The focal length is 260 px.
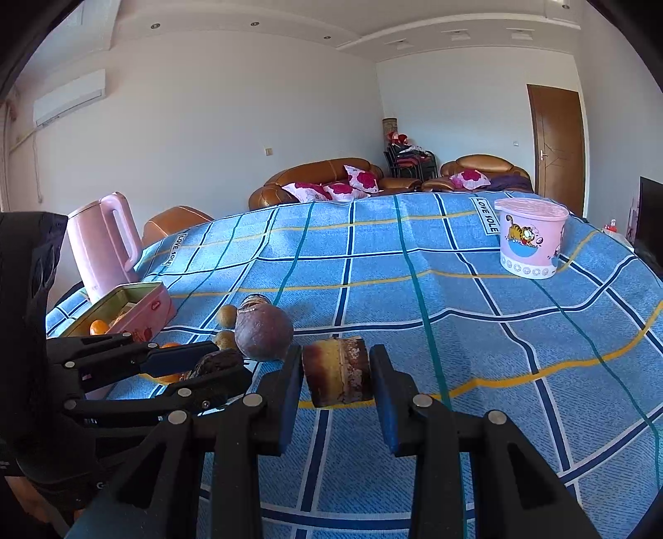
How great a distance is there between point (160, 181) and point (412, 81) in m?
4.059

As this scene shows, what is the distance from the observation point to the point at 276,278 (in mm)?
328

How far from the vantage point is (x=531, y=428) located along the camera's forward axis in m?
0.099

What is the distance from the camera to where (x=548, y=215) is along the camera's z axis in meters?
0.199

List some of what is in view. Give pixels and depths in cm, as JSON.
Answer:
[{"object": "cut fruit chunk", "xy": [337, 375], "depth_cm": 10.2}]

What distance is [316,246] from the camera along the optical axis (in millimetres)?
391

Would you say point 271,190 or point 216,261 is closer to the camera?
point 216,261

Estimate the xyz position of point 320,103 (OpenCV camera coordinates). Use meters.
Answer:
(-0.196, -2.489, 2.823)

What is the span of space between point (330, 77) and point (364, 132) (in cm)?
107.2

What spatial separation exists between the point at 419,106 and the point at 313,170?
7.835 ft

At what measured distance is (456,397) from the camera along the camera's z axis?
0.136 meters

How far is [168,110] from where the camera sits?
1598mm

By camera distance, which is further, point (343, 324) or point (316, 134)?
point (316, 134)

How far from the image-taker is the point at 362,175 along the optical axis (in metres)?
2.974

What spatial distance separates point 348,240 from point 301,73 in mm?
3468

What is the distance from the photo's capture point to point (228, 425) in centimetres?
6.4

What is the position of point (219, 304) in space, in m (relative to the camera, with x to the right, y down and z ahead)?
(-0.145, 0.024, 0.300)
